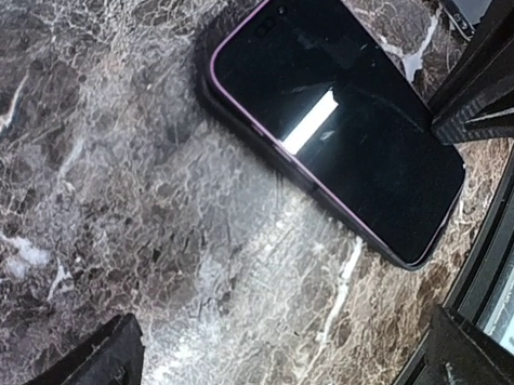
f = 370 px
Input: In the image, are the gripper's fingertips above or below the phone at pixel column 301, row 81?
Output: The gripper's fingertips appear below the phone at pixel column 301, row 81 in the image.
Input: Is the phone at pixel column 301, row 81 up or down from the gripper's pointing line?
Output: It's up.
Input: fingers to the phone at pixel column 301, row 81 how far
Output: 0.098 m from the fingertips.
